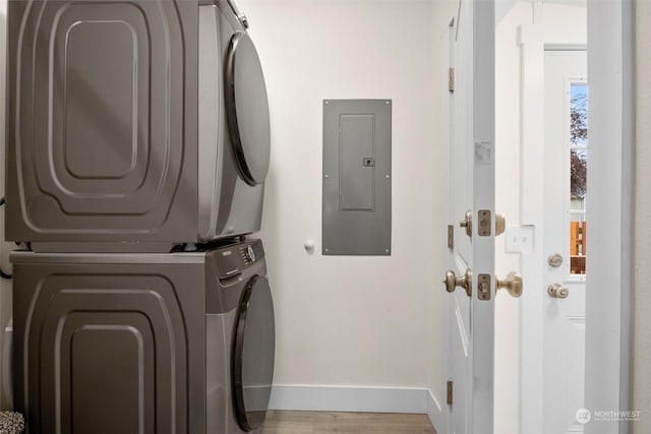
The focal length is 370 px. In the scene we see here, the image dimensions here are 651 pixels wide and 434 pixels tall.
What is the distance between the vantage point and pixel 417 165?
7.45 ft

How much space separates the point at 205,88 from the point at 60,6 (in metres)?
0.57

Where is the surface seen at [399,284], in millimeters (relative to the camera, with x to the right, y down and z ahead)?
(456, 415, 2271)

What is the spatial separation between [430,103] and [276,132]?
38.1 inches

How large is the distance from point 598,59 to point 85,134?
4.63 feet

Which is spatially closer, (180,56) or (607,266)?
(607,266)

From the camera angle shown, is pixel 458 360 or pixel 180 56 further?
pixel 458 360

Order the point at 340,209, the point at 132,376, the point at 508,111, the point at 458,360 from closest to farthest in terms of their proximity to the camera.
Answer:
the point at 132,376 < the point at 458,360 < the point at 508,111 < the point at 340,209

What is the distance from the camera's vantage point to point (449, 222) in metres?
1.81

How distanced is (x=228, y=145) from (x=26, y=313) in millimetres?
868

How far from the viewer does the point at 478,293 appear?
94 cm

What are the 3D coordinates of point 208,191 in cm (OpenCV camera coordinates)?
(-39, -8, 120)

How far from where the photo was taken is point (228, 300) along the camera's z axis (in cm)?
126

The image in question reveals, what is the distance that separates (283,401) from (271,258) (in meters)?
0.88

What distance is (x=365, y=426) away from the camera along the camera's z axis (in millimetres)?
2072

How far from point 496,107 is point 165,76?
154 cm

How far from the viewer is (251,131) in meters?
1.53

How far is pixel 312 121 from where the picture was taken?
2287 mm

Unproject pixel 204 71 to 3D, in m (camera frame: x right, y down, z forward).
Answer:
(-0.40, -0.48, 1.22)

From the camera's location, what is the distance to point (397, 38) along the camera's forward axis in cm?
226

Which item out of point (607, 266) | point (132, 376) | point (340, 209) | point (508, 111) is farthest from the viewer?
point (340, 209)

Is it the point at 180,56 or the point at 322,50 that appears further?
the point at 322,50

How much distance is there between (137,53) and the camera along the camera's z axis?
1.22 m
